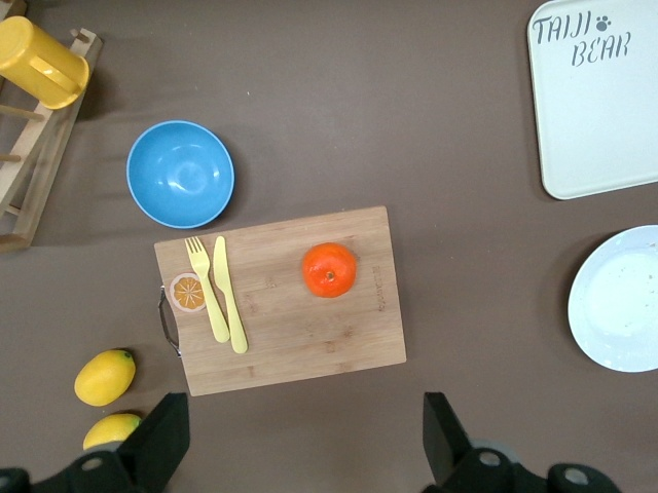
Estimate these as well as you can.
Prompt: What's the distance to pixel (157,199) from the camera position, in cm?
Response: 52.2 centimeters

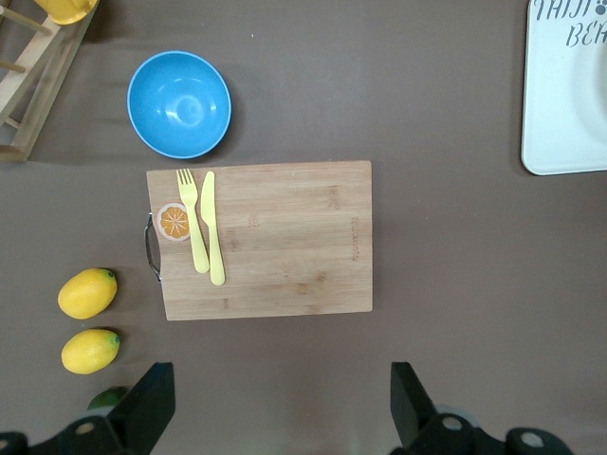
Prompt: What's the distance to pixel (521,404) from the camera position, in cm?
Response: 64.3 centimeters

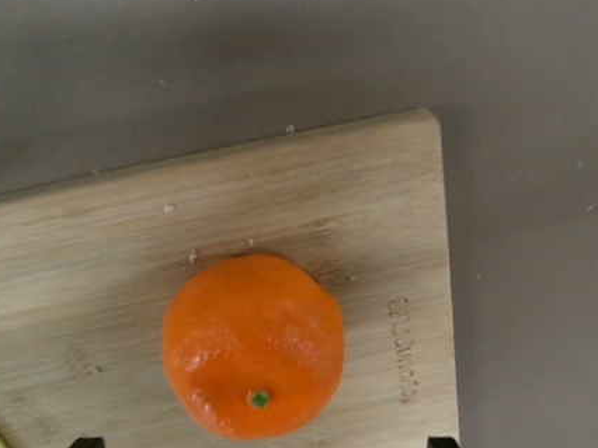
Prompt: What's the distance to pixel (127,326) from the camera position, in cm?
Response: 24.6 centimeters

